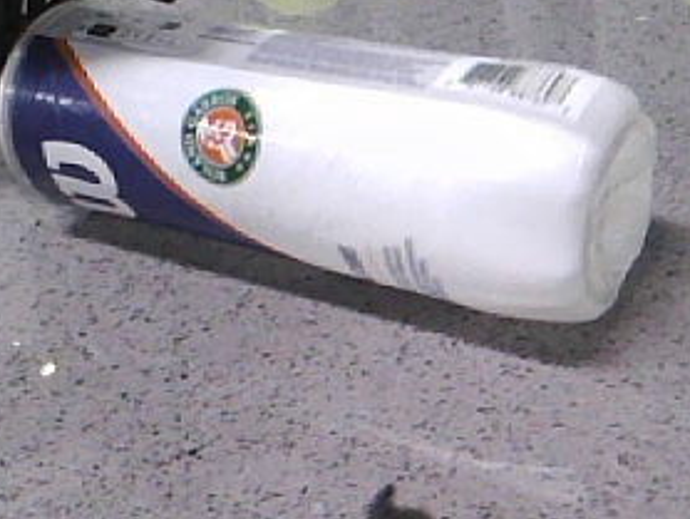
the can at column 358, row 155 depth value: 34.1 centimeters
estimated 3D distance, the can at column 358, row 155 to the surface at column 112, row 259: 12.2 centimeters
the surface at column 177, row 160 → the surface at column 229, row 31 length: 4.9 centimeters
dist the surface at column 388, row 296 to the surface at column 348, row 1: 22.6 centimeters
